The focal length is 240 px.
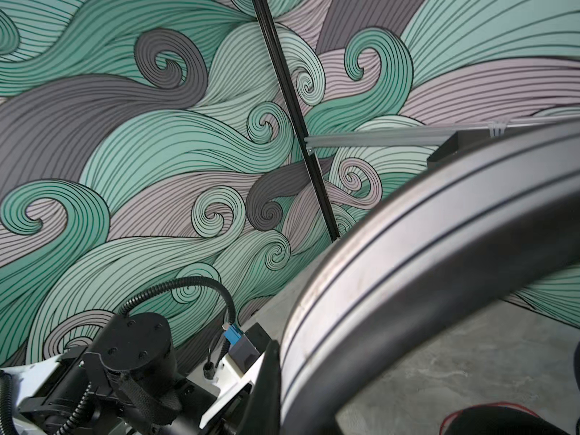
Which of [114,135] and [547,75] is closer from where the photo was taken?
[547,75]

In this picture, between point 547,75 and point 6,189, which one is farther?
point 6,189

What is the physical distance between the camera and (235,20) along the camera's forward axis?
0.672 meters

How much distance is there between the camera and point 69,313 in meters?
0.589

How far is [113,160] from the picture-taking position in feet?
1.902

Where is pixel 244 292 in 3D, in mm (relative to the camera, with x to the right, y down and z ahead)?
(-157, 247, 859)

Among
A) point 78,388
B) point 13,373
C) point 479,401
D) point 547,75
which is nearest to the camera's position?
point 78,388

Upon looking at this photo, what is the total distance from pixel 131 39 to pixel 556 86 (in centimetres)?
80.6

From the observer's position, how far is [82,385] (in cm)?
25.6

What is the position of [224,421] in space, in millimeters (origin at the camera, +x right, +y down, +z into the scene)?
(-64, 186, 240)

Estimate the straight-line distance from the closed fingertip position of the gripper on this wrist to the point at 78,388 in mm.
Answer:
292

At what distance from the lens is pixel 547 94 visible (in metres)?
0.370

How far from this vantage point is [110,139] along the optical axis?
568 mm

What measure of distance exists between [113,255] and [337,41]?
747mm

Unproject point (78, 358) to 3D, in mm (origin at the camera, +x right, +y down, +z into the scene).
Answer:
(-243, 151, 280)

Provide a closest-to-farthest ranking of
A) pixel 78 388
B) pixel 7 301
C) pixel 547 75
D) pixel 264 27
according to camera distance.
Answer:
pixel 78 388, pixel 547 75, pixel 7 301, pixel 264 27

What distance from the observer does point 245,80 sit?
2.364 feet

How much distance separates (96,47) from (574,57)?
84.1cm

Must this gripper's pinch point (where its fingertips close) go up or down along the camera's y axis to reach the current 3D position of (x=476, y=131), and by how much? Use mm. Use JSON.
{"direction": "up", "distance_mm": 192}

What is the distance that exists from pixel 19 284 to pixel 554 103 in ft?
3.421

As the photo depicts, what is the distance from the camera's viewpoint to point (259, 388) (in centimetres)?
6.8

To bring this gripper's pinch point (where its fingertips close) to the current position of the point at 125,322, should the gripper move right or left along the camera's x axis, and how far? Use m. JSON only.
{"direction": "left", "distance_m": 0.162}

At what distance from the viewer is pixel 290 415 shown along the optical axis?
63 millimetres

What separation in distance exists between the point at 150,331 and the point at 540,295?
2.405ft

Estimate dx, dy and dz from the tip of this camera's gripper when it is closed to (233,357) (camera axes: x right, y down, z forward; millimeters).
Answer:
(-53, 78, 144)

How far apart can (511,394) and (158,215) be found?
83.7cm

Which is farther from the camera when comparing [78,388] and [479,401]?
[479,401]
